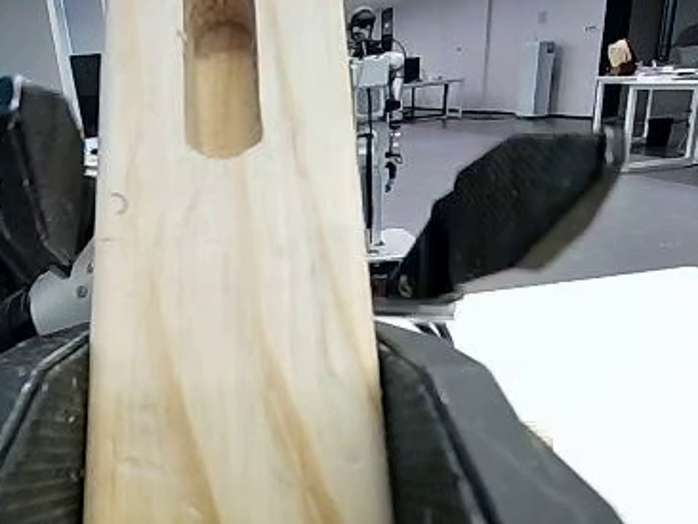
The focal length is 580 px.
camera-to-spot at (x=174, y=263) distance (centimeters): 7.8
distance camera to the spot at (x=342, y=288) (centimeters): 7.9
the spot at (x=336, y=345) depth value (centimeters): 7.7
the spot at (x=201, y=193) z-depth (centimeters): 8.2
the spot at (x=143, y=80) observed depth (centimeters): 8.7
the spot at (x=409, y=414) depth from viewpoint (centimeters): 7.2
